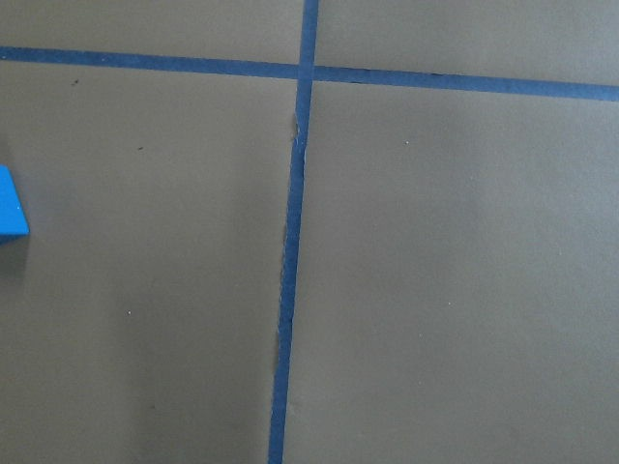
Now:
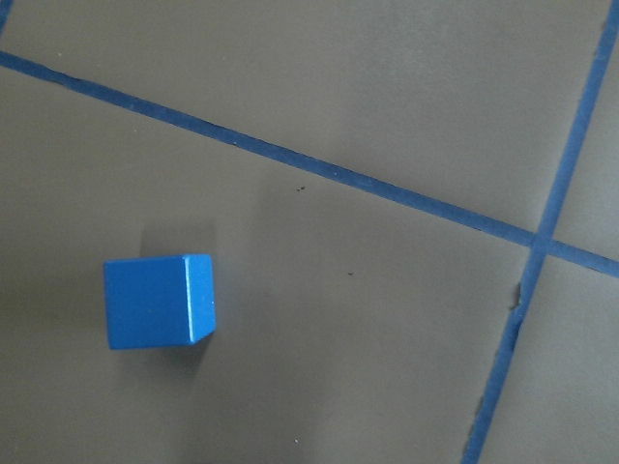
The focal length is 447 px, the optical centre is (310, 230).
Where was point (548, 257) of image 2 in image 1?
[315, 83]
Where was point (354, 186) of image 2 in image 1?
[123, 66]
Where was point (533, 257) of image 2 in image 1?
[301, 86]
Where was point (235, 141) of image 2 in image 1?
[4, 55]
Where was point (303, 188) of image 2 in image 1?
[77, 81]
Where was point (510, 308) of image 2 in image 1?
[291, 139]
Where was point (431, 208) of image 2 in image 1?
[198, 67]
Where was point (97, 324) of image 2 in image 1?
out of view
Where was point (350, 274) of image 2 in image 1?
[139, 147]
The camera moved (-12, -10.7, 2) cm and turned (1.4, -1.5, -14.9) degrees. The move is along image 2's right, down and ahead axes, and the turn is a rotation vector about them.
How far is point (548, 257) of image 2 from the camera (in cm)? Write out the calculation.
Match in image 1: (315, 83)
Lens distortion: small
With the camera's turn undone = (315, 83) rotated by (-1.4, 1.5, 14.9) degrees = (363, 102)
Disparity in x = 363 - 548 = -185 px
Pixels from centre = 363 - 310 = 53 px
Depth = (focal length * move right - pixels from centre * move ahead) / disparity = (447 * (-12) - 53 * 2) / (-185) = (-5364 - 106) / (-185) = -5470 / (-185) = 29.6 cm
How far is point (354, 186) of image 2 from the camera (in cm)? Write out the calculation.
Match in image 1: (123, 66)
Lens distortion: small
With the camera's turn undone = (123, 66) rotated by (-1.4, 1.5, 14.9) degrees = (184, 40)
Disparity in x = 184 - 354 = -170 px
Pixels from centre = 184 - 310 = -126 px
Depth = (focal length * move right - pixels from centre * move ahead) / disparity = (447 * (-12) - (-126) * 2) / (-170) = (-5364 - (-252)) / (-170) = -5112 / (-170) = 30.1 cm
